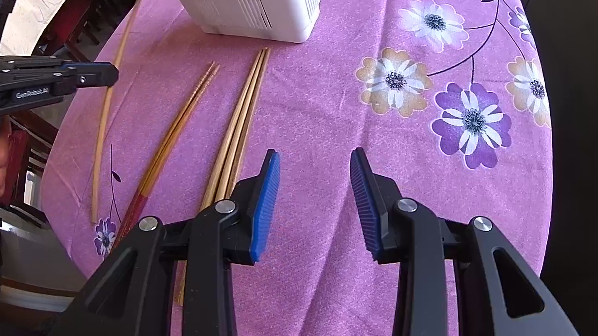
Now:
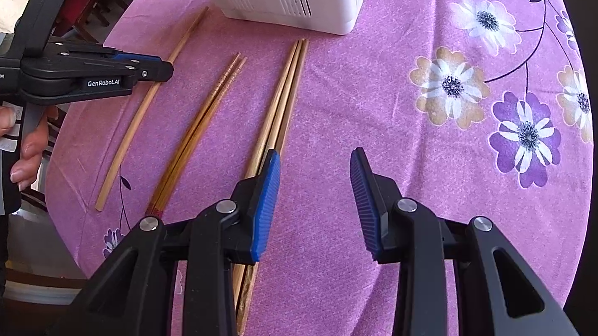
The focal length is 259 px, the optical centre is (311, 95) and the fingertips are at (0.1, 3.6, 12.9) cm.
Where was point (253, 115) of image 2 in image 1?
[224, 112]
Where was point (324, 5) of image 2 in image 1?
[280, 19]
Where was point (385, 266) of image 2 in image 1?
[335, 238]
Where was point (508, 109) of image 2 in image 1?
[452, 98]
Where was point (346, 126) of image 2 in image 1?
[299, 118]
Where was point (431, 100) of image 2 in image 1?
[374, 93]
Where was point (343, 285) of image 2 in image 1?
[298, 257]
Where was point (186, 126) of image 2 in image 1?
[169, 123]
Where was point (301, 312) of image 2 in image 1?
[263, 284]
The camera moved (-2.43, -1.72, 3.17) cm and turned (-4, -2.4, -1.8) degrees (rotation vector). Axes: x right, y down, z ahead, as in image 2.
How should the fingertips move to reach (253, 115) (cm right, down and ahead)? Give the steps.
In image 1: (224, 112)
Lens distortion: small
With the camera's turn undone = (224, 112) rotated by (4, 2.4, 1.8) degrees = (236, 91)
Parallax in y = 91 - 115 = -24 px
Pixels from centre = 91 - 95 = -4 px
Depth = (focal length * move down - pixels from centre * move ahead) / parallax = (259 * (-1.72) - (-4) * 3.17) / (-24) = (-445.48 - (-12.68)) / (-24) = -432.8 / (-24) = 18.0 cm
Right of the camera = (x - centre x) * depth / focal length = (253 - 311) * 18.0 / 259 = -4.0 cm
Down from the camera = (y - centre y) * depth / focal length = (115 - 95) * 18.0 / 259 = 1.4 cm
Offset = (right, down, depth) - fingertips = (-4.0, 1.4, 18.0) - (0.1, 3.6, 12.9) = (-4.1, -2.2, 5.1) cm
Between the fingers? no
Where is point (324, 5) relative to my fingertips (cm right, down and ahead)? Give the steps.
In image 1: (280, 19)
Lens distortion: small
With the camera's turn undone = (280, 19) rotated by (4, 2.4, 1.8) degrees = (293, -2)
Parallax in x = 293 - 324 = -31 px
Pixels from centre = 293 - 311 = -18 px
Depth = (focal length * move right - pixels from centre * move ahead) / parallax = (259 * (-2.43) - (-18) * 3.17) / (-31) = (-629.37 - (-57.06)) / (-31) = -572.31 / (-31) = 18.5 cm
Right of the camera ~ 0.9 cm
Down from the camera ~ -6.7 cm
Offset = (right, down, depth) - fingertips = (0.9, -6.7, 18.5) - (0.1, 3.6, 12.9) = (0.8, -10.3, 5.6) cm
Between the fingers? no
